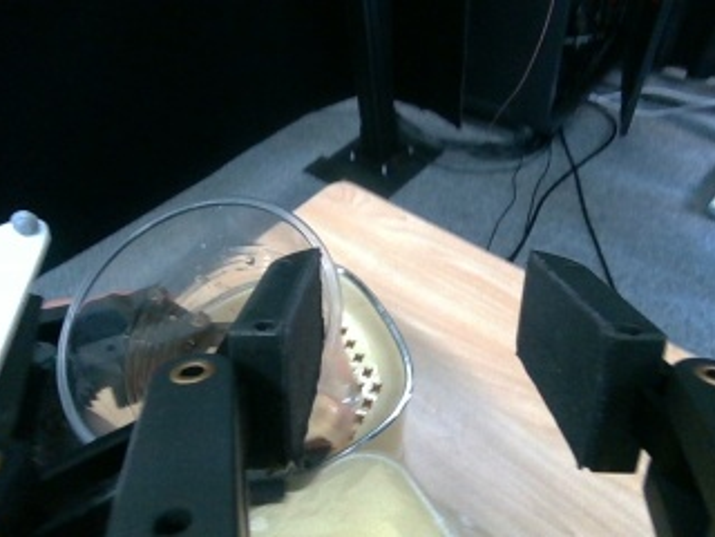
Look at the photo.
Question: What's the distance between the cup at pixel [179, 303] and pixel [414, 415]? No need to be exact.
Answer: It comes to 25 cm.

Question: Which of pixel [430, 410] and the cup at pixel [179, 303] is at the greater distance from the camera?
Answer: Pixel [430, 410] is more distant.

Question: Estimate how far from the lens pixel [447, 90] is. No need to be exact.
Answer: Depth: 150 cm.

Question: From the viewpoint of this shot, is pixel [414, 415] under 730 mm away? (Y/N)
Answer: Y

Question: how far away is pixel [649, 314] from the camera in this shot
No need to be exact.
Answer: Depth: 115 cm.

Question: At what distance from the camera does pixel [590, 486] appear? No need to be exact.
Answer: 34 cm from the camera.

